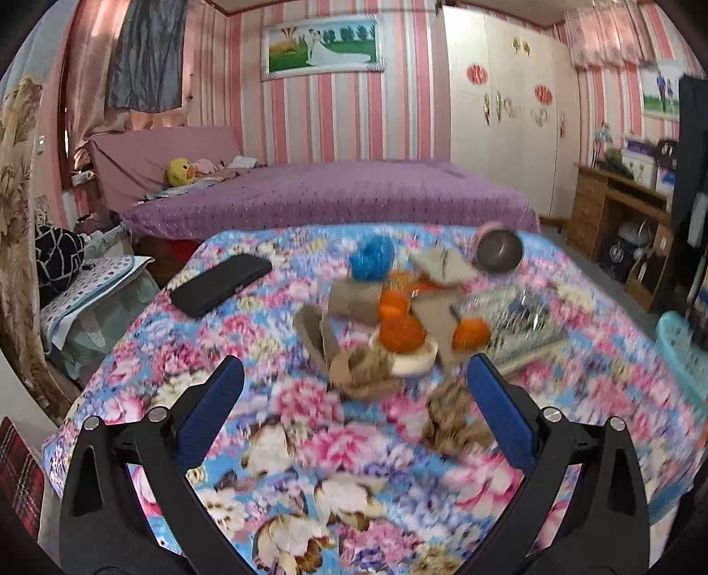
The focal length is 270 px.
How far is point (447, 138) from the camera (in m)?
2.167
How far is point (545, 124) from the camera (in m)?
1.856
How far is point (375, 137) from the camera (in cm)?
263.4
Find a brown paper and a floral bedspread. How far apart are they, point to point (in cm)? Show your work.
Brown paper: at (355, 300), depth ≈ 28.4 cm
Floral bedspread: at (313, 482), depth ≈ 14.2 cm
Difference across the image ≈ 11.4 cm
Depth difference = 28.4 − 14.2 = 14.2 cm
Straight-line distance = √(difference across the image² + depth difference²) = √(11.4² + 14.2²) = 18.2 cm
